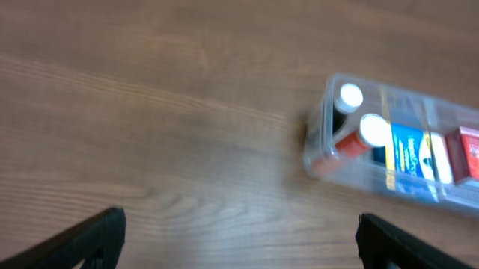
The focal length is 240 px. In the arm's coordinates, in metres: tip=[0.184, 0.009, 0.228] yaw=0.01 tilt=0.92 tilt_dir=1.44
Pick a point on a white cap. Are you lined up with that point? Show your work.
White cap: at (348, 101)
Going straight down, the gripper lands at: (205, 242)
Error right in the image ≈ 0.157 m
Error up in the image ≈ 0.155 m
Image right, in the arm's axes = (cos(yaw), sin(yaw)) = (cos(0.01), sin(0.01)) = (1.000, 0.010)
Image up, in the arm's axes = (-sin(yaw), cos(yaw)) = (-0.010, 1.000)
Move = error right · image right + error up · image up = 0.157 · (1.000, 0.010) + 0.155 · (-0.010, 1.000) = (0.155, 0.157) m
Target = tip + move = (0.184, 0.009) + (0.155, 0.157) = (0.339, 0.166) m
Length of the move = √(0.155² + 0.157²) = 0.221 m
Lined up (within 0.02 m)? 0.221 ≥ 0.02, so no
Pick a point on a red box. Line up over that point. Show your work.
Red box: at (462, 138)
Going straight down, the gripper lands at: (205, 242)
Error right in the image ≈ 0.369 m
Error up in the image ≈ 0.143 m
Image right, in the arm's axes = (cos(yaw), sin(yaw)) = (cos(0.01), sin(0.01)) = (1.000, 0.010)
Image up, in the arm's axes = (-sin(yaw), cos(yaw)) = (-0.010, 1.000)
Move = error right · image right + error up · image up = 0.369 · (1.000, 0.010) + 0.143 · (-0.010, 1.000) = (0.368, 0.147) m
Target = tip + move = (0.184, 0.009) + (0.368, 0.147) = (0.552, 0.156) m
Length of the move = √(0.368² + 0.147²) = 0.396 m
Lined up already (within 0.02 m)? 0.396 ≥ 0.02, so no
